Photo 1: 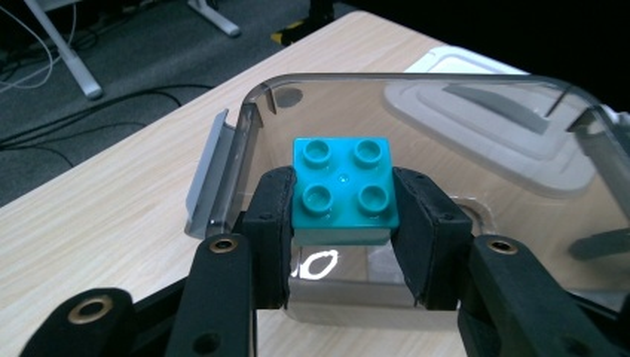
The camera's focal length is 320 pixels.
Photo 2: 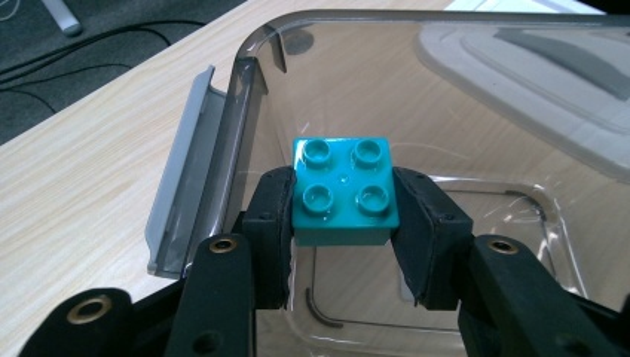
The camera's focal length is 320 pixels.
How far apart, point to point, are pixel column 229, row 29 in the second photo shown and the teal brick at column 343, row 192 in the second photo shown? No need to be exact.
313 mm
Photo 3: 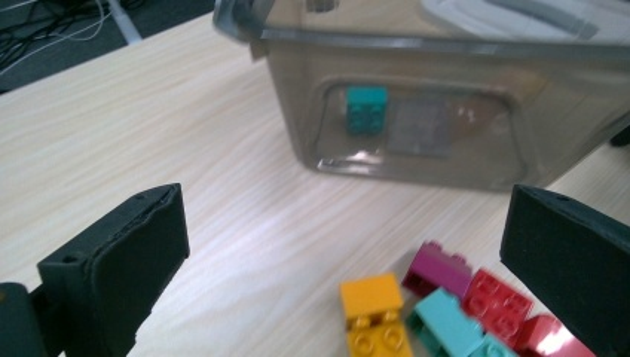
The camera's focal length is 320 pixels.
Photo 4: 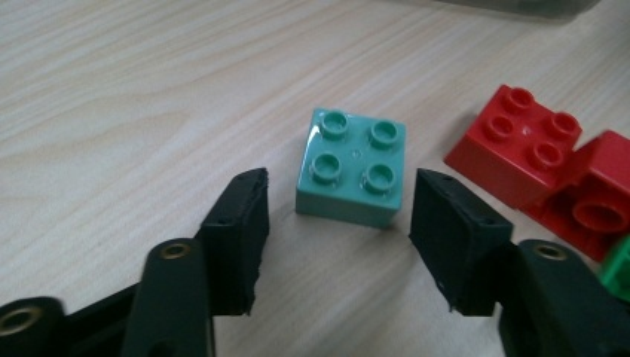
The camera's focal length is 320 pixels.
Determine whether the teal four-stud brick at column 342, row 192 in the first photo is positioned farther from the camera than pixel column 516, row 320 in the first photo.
yep
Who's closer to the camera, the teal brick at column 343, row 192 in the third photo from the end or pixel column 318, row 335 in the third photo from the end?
the teal brick at column 343, row 192 in the third photo from the end
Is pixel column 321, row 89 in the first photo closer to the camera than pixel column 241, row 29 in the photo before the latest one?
nope
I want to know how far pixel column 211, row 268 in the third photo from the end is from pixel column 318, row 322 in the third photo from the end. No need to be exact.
165 mm
